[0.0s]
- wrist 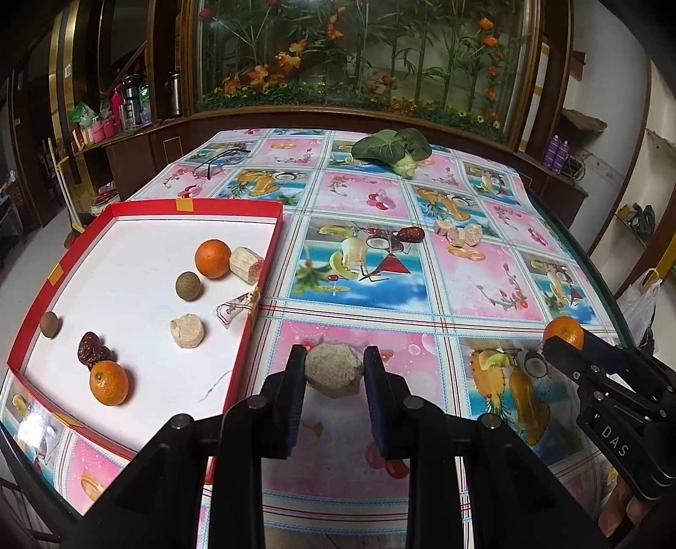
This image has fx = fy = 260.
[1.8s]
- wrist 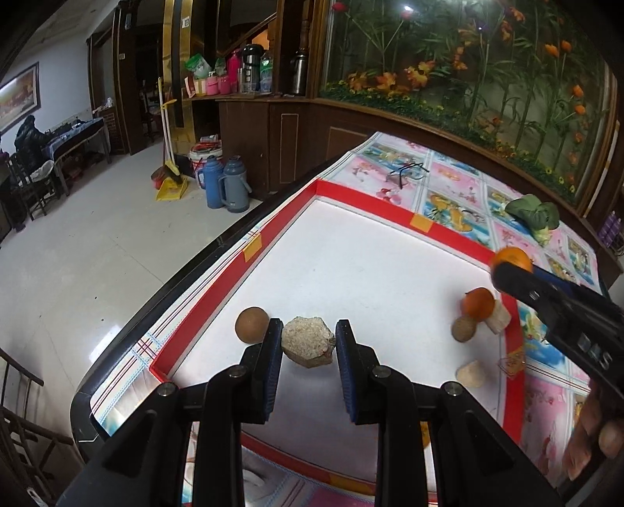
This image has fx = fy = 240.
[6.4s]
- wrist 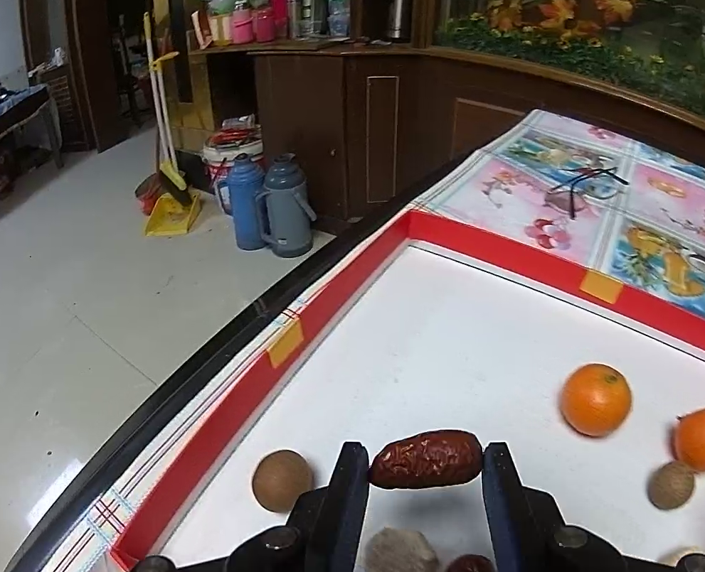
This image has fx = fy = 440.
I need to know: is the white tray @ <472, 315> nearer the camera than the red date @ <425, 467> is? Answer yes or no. No.
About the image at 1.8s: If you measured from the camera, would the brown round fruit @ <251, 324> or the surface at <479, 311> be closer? brown round fruit @ <251, 324>
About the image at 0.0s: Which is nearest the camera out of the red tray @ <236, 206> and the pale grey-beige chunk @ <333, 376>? pale grey-beige chunk
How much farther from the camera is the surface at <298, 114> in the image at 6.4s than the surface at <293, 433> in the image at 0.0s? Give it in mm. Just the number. 1417
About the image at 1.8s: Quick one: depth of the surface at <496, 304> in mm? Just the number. 179
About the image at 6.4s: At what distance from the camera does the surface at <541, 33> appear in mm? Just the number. 1063
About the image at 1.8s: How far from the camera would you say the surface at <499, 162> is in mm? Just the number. 862
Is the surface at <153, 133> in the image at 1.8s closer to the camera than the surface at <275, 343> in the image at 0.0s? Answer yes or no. No.
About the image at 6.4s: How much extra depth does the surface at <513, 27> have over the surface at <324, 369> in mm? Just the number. 886
